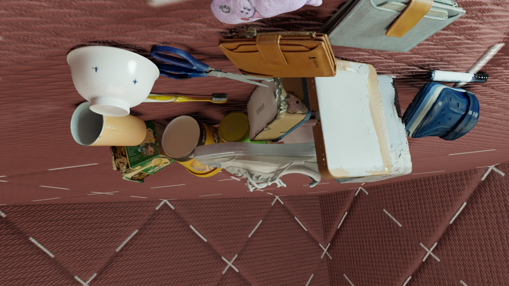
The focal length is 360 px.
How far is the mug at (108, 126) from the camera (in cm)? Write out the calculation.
Edges: (71, 118), (143, 140)
Actual size across the view ≈ 14.0 cm
Size in the image = √((143 − 71)² + (140 − 118)²) = 75 px
Depth = focal length × actual size / size in the image = 360 × 14.0 / 75 = 67.2 cm
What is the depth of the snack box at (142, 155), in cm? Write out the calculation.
Edges: (112, 163), (164, 127)
Actual size across the view ≈ 13.9 cm
Size in the image = √((164 − 112)² + (163 − 127)²) = 63 px
Depth = focal length × actual size / size in the image = 360 × 13.9 / 63 = 79.4 cm
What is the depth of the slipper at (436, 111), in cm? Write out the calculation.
Edges: (402, 115), (478, 115)
Actual size across the view ≈ 13.8 cm
Size in the image = 478 − 402 = 76 px
Depth = focal length × actual size / size in the image = 360 × 13.8 / 76 = 65.4 cm
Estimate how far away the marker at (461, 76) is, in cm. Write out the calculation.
Edges: (425, 75), (487, 79)
Actual size across the view ≈ 10.8 cm
Size in the image = √((487 − 425)² + (79 − 75)²) = 62 px
Depth = focal length × actual size / size in the image = 360 × 10.8 / 62 = 62.7 cm
